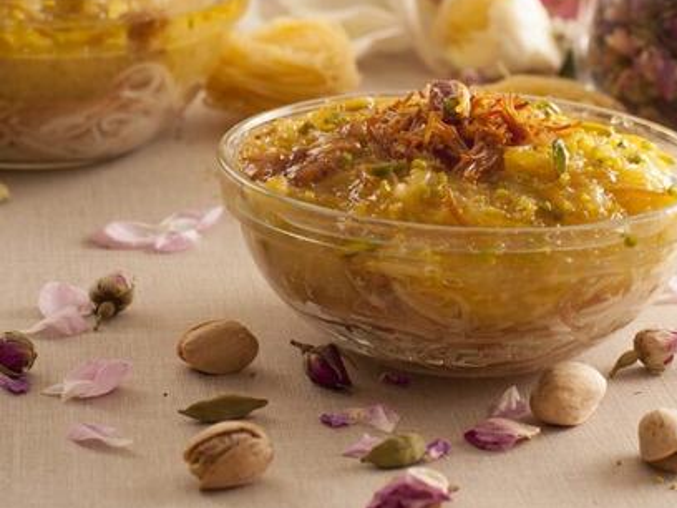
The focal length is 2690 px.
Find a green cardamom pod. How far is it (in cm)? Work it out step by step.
Pixel: (223, 409)
Endpoints: (180, 414), (266, 402)
Size in the image = sqrt((266 - 180)**2 + (414 - 402)**2) = 87 px
Real size ~ 2.1 cm
Distance from the camera = focal length * real size / size in the image = 2690 * 2.1 / 87 = 64.9 cm
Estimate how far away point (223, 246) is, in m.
0.761
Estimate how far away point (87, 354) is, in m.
0.676
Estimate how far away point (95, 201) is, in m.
0.796
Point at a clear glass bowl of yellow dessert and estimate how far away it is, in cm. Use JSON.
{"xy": [465, 221], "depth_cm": 64.1}
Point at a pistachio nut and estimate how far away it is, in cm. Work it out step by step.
Pixel: (228, 454)
Endpoints: (189, 465), (271, 444)
Size in the image = sqrt((271 - 189)**2 + (465 - 444)**2) = 85 px
Real size ~ 1.9 cm
Distance from the camera = focal length * real size / size in the image = 2690 * 1.9 / 85 = 60.1 cm
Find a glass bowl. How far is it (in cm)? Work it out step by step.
Pixel: (465, 269)
Endpoints: (259, 266), (674, 263)
Size in the image = sqrt((674 - 259)**2 + (266 - 263)**2) = 415 px
Real size ~ 9.9 cm
Distance from the camera = focal length * real size / size in the image = 2690 * 9.9 / 415 = 64.2 cm
